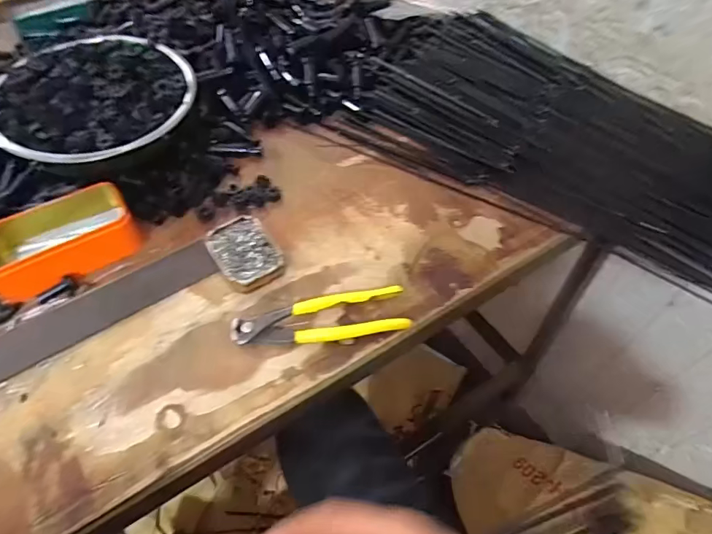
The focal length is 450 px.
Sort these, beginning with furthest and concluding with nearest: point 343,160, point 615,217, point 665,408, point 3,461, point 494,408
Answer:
point 494,408, point 665,408, point 343,160, point 615,217, point 3,461

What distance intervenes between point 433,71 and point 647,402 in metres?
0.644

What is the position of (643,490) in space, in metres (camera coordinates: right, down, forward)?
(0.446, 0.348, 0.697)

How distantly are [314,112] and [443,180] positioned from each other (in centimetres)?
21.4

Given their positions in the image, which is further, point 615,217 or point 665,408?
point 665,408

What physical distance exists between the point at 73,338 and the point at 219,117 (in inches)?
12.85

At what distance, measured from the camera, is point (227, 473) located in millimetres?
1018

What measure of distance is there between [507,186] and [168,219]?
40.2cm

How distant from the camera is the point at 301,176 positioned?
1.868ft

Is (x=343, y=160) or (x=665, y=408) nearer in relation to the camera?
(x=343, y=160)

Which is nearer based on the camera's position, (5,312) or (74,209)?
(5,312)

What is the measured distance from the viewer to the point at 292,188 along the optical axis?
1.820 feet

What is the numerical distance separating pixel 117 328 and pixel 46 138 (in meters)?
0.223

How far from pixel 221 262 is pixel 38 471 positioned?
0.750 ft

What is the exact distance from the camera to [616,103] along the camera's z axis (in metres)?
0.522

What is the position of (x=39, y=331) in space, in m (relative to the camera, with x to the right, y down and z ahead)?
(-0.299, 0.061, 0.423)

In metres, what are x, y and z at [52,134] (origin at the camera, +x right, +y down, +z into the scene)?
(-0.326, -0.142, 0.481)

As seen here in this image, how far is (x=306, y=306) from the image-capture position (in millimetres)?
441

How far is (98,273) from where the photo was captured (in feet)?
1.563

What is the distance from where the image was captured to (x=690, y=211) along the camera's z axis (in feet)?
1.509

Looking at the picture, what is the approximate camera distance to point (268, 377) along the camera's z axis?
1.332 feet

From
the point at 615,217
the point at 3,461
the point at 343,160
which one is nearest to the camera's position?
the point at 3,461

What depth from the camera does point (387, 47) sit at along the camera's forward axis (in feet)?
2.184
